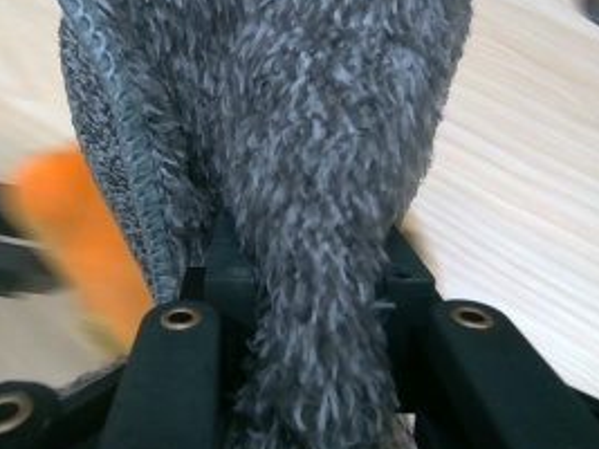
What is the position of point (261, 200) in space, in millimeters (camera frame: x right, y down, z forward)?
(-6, -4, 74)

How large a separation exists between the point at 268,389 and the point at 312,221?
0.079ft

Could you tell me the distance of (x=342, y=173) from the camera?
71 millimetres

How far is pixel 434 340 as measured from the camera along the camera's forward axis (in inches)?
2.88

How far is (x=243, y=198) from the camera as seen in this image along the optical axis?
0.076 metres

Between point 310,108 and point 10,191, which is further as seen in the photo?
point 10,191

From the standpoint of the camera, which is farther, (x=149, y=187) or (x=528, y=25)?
(x=528, y=25)

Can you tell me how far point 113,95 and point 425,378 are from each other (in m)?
0.070

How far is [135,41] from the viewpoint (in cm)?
8.7

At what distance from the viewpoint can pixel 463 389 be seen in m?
0.063

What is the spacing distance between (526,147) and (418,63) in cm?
23.0

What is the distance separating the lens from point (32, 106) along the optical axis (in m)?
0.280

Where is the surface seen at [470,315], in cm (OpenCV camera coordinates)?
(2.6, 1.4, 7.7)

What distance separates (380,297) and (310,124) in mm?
28

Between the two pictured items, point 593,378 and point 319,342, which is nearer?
point 319,342

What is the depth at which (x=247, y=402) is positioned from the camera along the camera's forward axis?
0.069 m

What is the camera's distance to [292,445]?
0.066m

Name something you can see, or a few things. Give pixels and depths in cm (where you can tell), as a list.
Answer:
- orange plush (86, 243)
- grey cloth (288, 129): 7.4 cm
